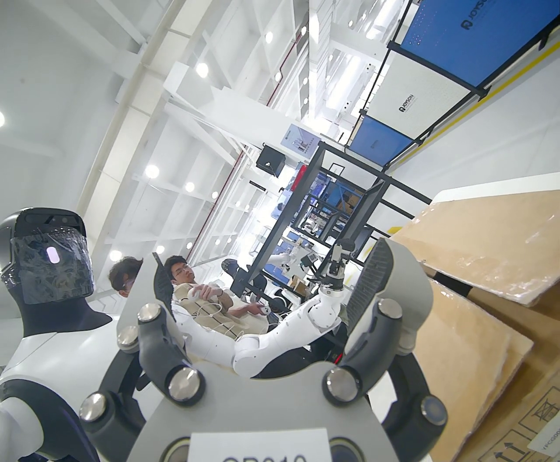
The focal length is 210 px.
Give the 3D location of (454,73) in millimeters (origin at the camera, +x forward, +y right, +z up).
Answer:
(1940, 1861, 1641)

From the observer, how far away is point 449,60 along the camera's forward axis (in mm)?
1849

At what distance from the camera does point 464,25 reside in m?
1.505

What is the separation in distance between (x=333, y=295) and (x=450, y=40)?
2.642 metres

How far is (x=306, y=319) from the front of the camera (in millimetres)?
686

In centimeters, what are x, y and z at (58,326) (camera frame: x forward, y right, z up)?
(42.1, -44.3, -19.0)

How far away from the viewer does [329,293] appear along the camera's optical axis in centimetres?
66.2

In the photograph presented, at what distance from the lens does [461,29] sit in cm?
154.9

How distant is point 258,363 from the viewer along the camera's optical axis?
27.77 inches

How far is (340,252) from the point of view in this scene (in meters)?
0.659

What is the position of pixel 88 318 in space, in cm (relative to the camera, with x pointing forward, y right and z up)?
(46.3, -41.0, -18.8)

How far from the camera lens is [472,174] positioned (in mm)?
1560

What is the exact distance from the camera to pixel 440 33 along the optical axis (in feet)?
5.515
